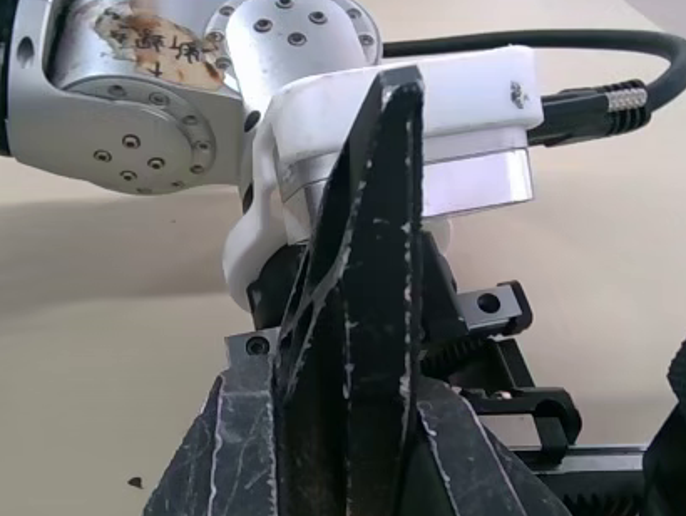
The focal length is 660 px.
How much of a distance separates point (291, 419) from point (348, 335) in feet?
0.046

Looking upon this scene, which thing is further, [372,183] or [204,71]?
[204,71]

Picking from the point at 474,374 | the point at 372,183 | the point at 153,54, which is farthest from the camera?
the point at 153,54

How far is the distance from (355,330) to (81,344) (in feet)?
0.578

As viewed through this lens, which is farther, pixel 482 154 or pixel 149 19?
pixel 149 19

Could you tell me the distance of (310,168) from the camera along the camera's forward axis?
0.124 metres

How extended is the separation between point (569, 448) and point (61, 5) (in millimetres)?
185

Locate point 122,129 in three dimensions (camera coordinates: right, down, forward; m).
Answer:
(-0.068, -0.039, 0.200)

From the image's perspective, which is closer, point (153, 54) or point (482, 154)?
point (482, 154)

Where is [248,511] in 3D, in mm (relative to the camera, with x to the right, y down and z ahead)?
(-9, 24, 59)

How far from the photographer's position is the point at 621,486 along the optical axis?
0.396 ft

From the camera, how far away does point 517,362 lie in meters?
0.153

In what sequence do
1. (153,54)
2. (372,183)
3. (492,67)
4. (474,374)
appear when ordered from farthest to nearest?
(153,54)
(474,374)
(492,67)
(372,183)

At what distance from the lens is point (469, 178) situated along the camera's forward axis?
0.121 meters

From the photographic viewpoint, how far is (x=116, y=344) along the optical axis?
0.715 ft

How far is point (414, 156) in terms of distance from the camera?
0.069 metres

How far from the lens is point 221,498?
0.060 meters

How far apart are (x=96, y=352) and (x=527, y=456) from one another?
14.9 cm

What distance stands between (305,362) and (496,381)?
89 millimetres

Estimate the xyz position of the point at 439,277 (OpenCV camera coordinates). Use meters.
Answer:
(0.021, 0.005, 0.150)

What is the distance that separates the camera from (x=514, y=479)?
0.067 metres

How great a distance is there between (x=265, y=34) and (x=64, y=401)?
130 millimetres

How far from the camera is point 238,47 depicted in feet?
0.671
